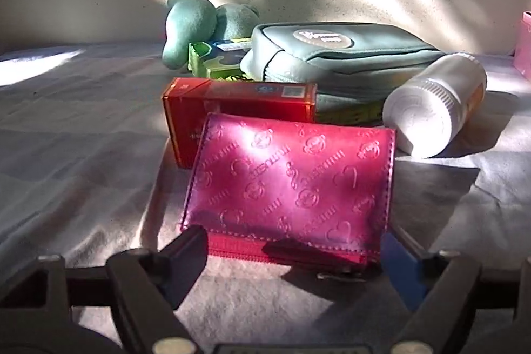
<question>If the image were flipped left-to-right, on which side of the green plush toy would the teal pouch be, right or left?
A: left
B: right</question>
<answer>A</answer>
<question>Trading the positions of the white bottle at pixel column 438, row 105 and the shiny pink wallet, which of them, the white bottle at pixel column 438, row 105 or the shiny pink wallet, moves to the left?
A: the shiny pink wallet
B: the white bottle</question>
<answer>B</answer>
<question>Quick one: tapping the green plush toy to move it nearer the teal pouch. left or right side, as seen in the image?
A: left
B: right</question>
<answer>A</answer>
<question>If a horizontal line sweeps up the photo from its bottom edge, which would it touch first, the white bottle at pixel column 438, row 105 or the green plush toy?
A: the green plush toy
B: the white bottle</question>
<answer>B</answer>
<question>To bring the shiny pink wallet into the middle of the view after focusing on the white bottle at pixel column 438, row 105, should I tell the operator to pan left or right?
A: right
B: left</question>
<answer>B</answer>
